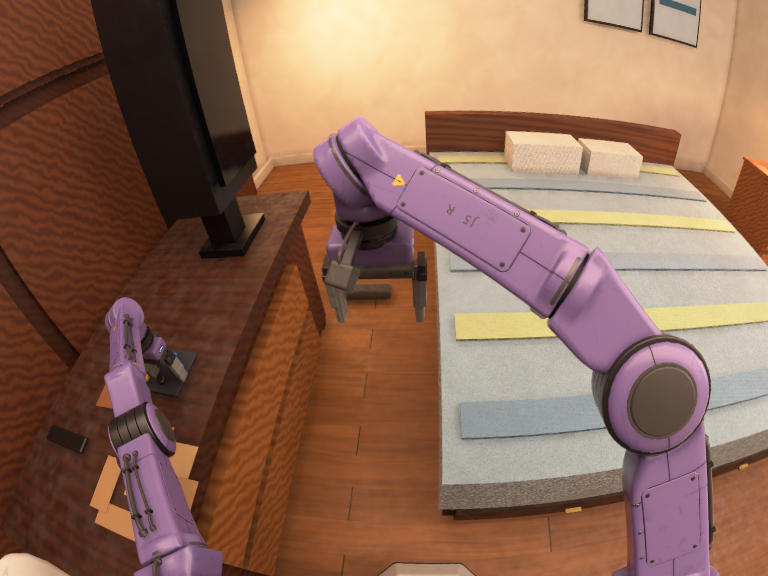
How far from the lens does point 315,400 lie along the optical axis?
1624 mm

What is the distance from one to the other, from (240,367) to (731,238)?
7.907 ft

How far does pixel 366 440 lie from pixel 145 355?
1.00 metres

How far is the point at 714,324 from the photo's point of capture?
1027mm

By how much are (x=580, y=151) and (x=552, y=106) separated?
1644 millimetres

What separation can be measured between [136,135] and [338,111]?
284.4 cm

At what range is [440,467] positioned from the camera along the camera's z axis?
0.97 metres

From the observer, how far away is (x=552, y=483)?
0.82 meters

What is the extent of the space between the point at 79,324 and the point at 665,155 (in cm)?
344.1

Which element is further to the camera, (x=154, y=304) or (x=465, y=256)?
(x=154, y=304)

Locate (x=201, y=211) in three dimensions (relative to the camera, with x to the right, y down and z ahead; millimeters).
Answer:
(-539, -226, 992)

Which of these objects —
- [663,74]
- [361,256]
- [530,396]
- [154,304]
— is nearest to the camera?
[361,256]

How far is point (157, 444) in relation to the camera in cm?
42.5

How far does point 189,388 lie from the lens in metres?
0.81

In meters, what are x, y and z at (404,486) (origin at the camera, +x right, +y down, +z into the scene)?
(0.079, 0.766, 1.295)

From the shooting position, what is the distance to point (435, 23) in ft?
8.80

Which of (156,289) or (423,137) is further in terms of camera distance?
(423,137)

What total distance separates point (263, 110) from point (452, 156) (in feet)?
7.37

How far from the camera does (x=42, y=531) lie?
48.0cm

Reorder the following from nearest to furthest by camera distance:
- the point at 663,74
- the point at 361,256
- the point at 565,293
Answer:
1. the point at 565,293
2. the point at 361,256
3. the point at 663,74

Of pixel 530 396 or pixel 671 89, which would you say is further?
pixel 671 89

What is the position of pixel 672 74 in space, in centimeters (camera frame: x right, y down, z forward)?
(296.5, -219.4, 255.2)

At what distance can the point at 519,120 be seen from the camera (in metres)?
2.07
